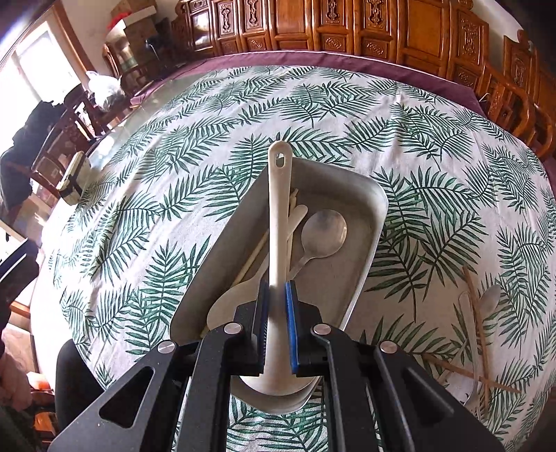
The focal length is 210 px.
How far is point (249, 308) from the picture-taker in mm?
97

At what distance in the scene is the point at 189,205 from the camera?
0.28 m

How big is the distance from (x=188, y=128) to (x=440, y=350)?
0.54m

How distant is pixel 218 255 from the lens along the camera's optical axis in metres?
0.18

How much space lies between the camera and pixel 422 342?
152 mm

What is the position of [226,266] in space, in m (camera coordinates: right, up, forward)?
(-0.047, -0.030, 0.198)

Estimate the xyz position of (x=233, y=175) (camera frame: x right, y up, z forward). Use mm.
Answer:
(-61, 83, 287)

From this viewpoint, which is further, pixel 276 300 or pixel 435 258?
pixel 435 258

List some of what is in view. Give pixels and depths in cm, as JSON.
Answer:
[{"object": "white ladle", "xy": [279, 223], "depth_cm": 12.6}, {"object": "metal spoon", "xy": [321, 231], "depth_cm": 20.6}, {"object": "metal tray", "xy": [368, 223], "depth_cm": 21.1}, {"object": "counter", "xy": [174, 167], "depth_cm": 32.6}]

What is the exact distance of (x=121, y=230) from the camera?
288mm

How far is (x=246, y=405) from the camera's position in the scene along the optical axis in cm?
15.5

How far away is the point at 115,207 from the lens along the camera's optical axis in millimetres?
316

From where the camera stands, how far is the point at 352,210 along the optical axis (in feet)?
0.72

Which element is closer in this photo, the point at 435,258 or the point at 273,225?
the point at 273,225

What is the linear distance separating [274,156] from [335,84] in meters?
0.40

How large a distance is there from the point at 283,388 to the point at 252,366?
6.3 centimetres

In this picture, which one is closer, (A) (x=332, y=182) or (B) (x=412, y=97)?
(A) (x=332, y=182)

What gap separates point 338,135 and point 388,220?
0.514 feet
